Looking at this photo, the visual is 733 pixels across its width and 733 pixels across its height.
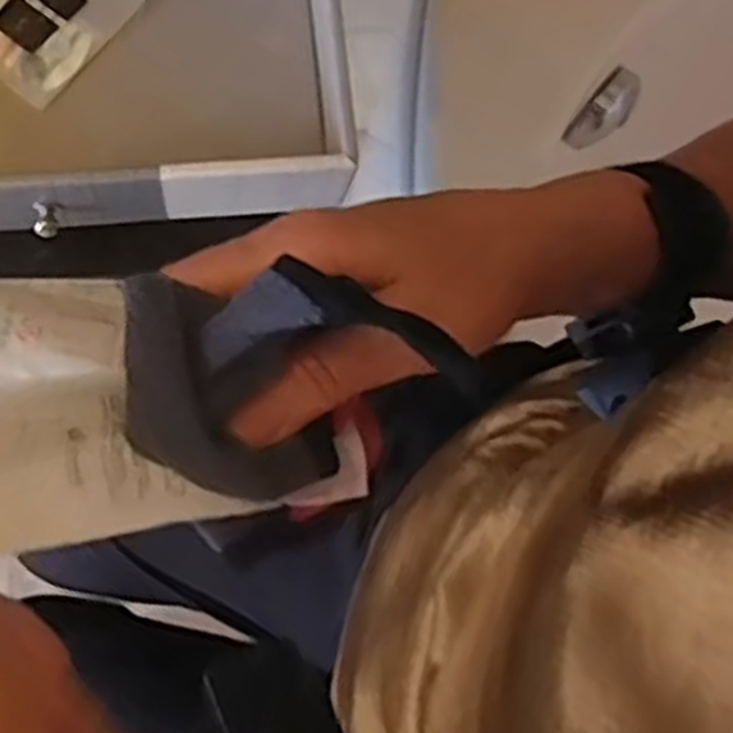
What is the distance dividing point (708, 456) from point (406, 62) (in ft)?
1.696

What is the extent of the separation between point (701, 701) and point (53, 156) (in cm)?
28.9

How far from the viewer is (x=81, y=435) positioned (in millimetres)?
263

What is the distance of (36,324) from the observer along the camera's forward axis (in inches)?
16.16

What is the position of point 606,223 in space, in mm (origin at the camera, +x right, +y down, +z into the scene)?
(80, -50, 325)

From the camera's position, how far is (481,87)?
743 mm

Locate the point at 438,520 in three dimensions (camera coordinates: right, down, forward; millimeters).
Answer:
(29, 62, 437)

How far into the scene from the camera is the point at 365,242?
278 mm

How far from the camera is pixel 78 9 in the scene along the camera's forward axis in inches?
14.90

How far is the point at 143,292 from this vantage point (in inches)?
9.93

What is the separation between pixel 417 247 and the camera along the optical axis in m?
0.283

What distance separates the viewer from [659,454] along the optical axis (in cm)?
29.0

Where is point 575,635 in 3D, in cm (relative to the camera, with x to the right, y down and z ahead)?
(5.3, 6.8, 27.8)

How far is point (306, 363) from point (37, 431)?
0.255ft

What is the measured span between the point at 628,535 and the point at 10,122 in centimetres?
27.6

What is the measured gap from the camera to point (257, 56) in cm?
39.0
